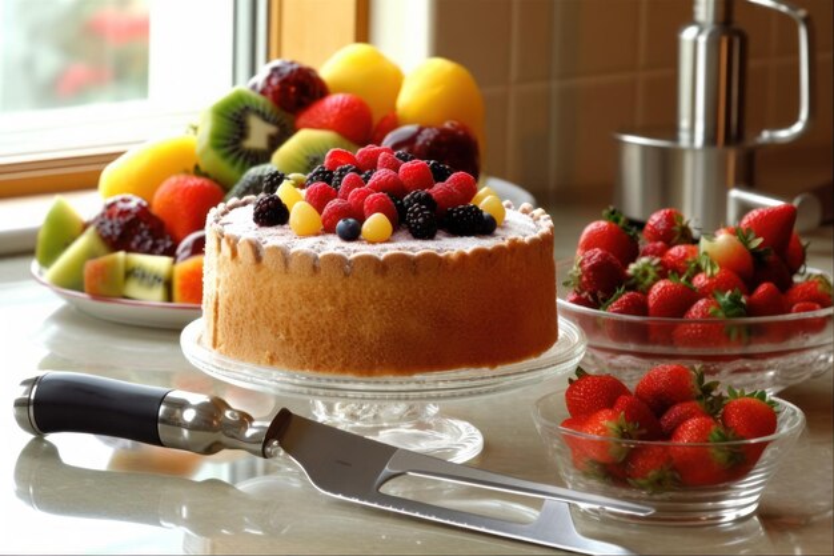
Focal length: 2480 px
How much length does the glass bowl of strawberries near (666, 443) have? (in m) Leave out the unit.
0.14
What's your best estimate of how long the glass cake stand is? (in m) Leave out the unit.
0.24
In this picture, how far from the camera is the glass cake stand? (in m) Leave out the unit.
1.46
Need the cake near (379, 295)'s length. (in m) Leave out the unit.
0.21
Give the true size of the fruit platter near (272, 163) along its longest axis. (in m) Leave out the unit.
0.37
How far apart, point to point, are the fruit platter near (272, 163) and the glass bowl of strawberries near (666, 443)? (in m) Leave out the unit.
0.63
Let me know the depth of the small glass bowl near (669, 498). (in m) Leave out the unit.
1.42
